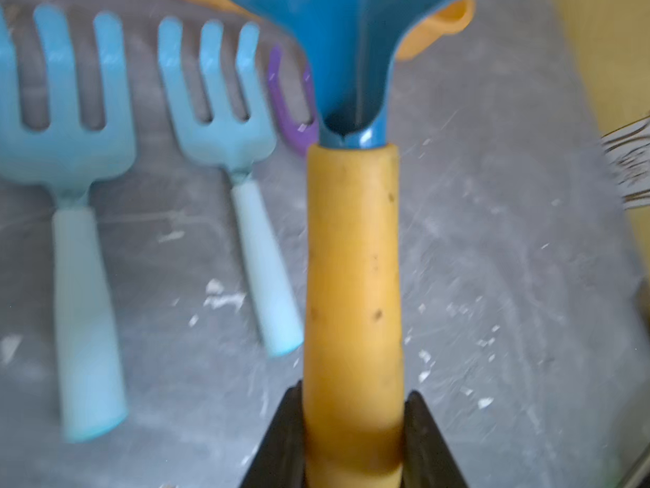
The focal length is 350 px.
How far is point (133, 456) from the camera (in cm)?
18.2
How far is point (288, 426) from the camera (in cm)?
7.6
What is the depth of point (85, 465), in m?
0.17
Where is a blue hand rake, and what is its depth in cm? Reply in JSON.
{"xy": [65, 156], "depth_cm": 19.3}
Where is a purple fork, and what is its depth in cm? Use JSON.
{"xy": [300, 134], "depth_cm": 27.2}
